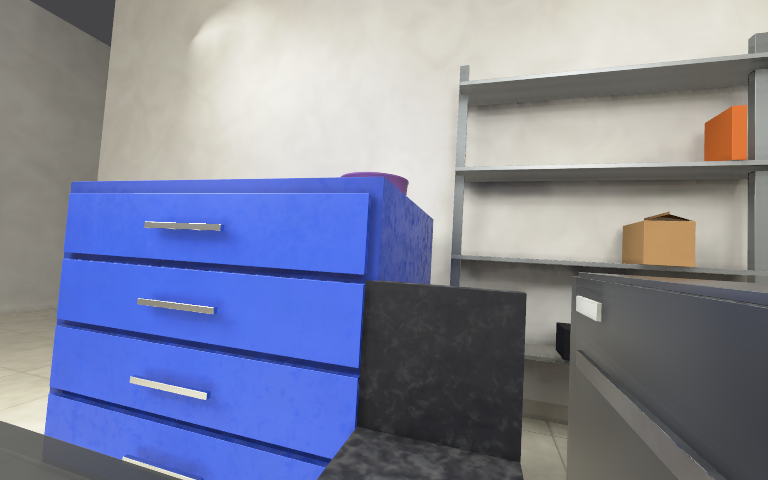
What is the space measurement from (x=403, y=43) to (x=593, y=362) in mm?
2469

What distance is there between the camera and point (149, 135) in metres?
3.245

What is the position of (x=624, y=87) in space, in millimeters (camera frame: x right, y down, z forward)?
(1466, -930, 2003)

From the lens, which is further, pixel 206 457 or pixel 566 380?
pixel 566 380

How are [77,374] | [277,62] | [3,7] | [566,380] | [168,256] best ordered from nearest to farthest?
1. [168,256]
2. [77,374]
3. [566,380]
4. [277,62]
5. [3,7]

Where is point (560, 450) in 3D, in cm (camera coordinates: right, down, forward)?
(95.2, 113.5, 177.2)

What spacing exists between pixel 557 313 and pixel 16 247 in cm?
617.1

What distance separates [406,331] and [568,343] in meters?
1.278

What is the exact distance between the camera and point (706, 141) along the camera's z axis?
1856 millimetres

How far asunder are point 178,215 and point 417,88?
191.2 centimetres

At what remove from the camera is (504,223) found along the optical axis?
2.242m

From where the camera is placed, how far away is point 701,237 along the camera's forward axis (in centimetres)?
192.4

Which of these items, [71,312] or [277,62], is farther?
[277,62]

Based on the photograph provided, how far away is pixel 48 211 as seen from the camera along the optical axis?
4.480 meters

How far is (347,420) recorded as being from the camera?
3.376 ft

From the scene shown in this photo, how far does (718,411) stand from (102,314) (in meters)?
1.904

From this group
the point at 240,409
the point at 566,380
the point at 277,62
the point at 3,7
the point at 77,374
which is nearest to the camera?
the point at 240,409

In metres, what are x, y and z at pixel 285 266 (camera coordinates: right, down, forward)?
(-0.338, 0.091, 1.128)

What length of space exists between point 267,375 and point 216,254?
47.4 cm

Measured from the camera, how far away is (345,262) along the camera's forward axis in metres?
1.065

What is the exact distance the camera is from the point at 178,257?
1.265 metres

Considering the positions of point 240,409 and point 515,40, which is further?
point 515,40

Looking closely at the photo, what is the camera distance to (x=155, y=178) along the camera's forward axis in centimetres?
318.6
